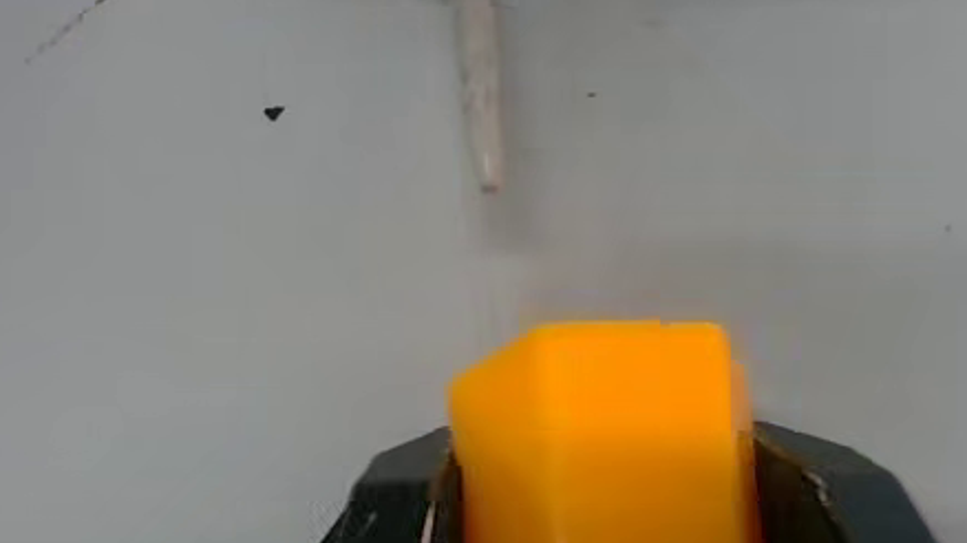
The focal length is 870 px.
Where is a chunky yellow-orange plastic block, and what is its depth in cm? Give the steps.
Position in the image: (603, 444)
Edge pixels: (465, 497), (751, 479)
Apparent size = √((751 − 465)² + (497 − 479)²) = 287 px
True size ≈ 2.7 cm
Depth = focal length × true size / apparent size = 870 × 2.7 / 287 = 8.2 cm
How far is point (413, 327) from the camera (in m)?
0.11
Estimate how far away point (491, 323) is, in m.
0.11
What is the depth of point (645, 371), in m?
0.08
